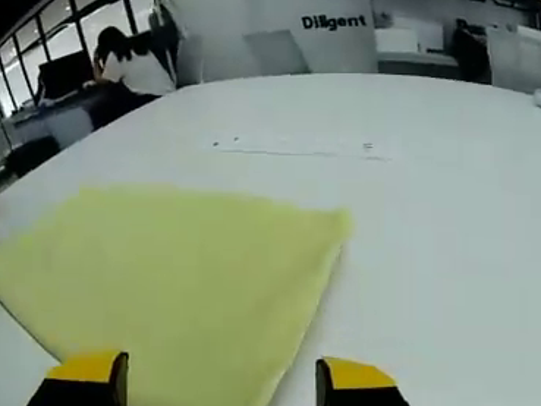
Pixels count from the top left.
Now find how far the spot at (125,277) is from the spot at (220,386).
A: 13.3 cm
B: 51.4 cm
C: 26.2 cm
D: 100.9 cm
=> A
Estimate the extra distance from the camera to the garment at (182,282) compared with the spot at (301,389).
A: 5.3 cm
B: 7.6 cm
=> B
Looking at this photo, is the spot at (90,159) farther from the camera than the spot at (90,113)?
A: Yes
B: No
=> B
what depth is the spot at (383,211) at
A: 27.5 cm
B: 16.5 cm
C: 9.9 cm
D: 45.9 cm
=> A
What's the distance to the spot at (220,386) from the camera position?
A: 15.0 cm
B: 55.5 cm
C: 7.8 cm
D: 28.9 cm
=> A
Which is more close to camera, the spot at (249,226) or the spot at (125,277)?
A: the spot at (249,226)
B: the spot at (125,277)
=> B
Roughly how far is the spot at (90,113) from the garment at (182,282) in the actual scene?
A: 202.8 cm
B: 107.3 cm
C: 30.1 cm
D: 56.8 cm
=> A
